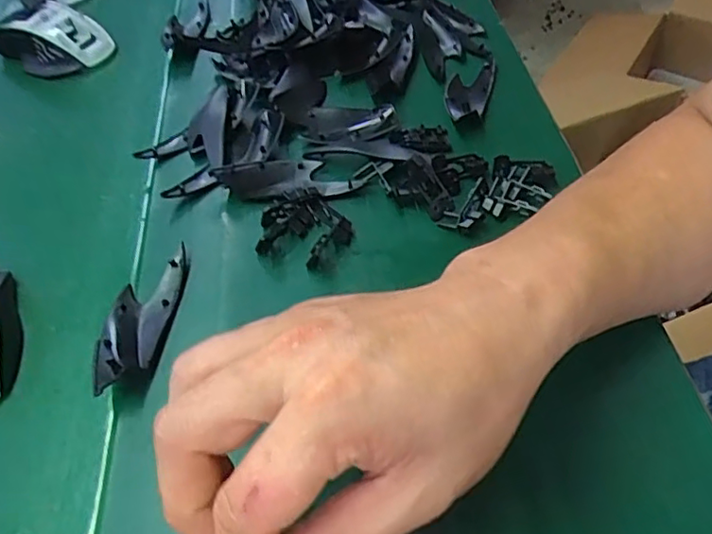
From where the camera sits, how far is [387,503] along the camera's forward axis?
206mm

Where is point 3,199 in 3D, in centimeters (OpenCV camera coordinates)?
(-25.1, -4.8, 45.0)

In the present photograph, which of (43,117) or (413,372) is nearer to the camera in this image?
(413,372)

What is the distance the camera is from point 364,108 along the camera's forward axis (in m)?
0.460

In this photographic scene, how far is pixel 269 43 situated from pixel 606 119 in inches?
23.73

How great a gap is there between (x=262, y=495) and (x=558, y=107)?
4.004 feet

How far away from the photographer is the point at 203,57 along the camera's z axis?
1.612ft

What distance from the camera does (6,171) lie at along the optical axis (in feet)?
1.541

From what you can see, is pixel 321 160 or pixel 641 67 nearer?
pixel 321 160

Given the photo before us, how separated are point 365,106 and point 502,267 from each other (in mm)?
250

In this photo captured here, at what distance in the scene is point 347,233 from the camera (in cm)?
38.4

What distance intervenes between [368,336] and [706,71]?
1680mm

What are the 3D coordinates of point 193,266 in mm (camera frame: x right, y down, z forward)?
(-97, -1, 372)

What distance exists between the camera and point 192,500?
0.663 feet

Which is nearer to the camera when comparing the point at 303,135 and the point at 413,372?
the point at 413,372

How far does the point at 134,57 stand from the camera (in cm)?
53.9

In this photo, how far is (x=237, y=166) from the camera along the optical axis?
0.410 m

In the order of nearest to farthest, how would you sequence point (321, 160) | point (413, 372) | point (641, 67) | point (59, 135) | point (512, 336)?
1. point (413, 372)
2. point (512, 336)
3. point (321, 160)
4. point (59, 135)
5. point (641, 67)

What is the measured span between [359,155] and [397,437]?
25.8cm

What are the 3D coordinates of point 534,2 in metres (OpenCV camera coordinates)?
(0.515, -0.760, 1.710)

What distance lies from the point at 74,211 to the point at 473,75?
0.321 m

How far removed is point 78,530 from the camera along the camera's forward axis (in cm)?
29.0

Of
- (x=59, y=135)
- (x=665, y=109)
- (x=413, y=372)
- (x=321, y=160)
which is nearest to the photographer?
(x=413, y=372)
